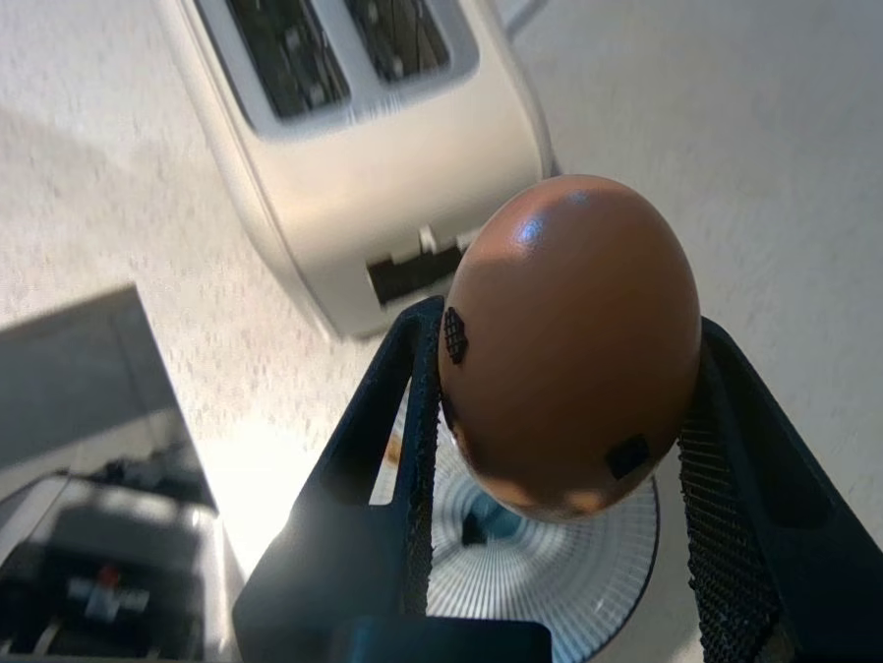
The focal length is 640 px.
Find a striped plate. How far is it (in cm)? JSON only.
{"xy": [536, 572], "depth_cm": 37.8}
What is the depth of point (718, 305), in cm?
43.1
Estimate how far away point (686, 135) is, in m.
0.445
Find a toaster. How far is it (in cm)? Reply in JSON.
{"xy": [358, 129], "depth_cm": 23.7}
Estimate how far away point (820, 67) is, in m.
0.469
